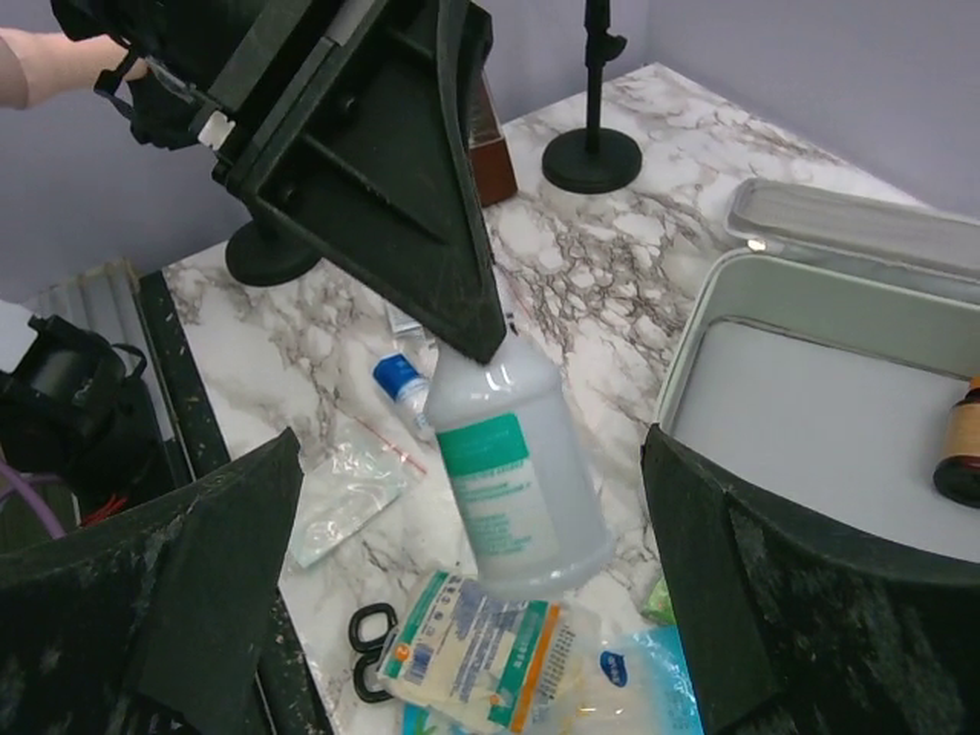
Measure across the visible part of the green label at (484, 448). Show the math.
Real size ≈ 1.3 cm
Edge pixels: (477, 424), (490, 468)
Size in the image = √((490 − 477)² + (468 − 424)²) = 46 px
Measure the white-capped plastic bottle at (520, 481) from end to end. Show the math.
Real size ≈ 6.9 cm
Edge pixels: (484, 366), (556, 594)
Size in the image = √((556 − 484)² + (594 − 366)²) = 239 px
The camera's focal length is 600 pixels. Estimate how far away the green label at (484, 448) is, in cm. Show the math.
Distance from the camera = focal length × real size ÷ size in the image = 600 × 1.3 ÷ 46 = 17.0 cm
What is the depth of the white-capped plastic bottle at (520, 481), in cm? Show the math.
Distance from the camera = focal length × real size ÷ size in the image = 600 × 6.9 ÷ 239 = 17.3 cm
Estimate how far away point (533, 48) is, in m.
0.77
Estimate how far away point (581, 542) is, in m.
0.18
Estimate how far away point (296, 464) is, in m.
0.15
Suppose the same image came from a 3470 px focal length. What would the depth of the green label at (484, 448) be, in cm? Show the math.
Distance from the camera = focal length × real size ÷ size in the image = 3470 × 1.3 ÷ 46 = 98.1 cm
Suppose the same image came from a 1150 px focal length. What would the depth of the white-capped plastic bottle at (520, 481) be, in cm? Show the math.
Distance from the camera = focal length × real size ÷ size in the image = 1150 × 6.9 ÷ 239 = 33.2 cm
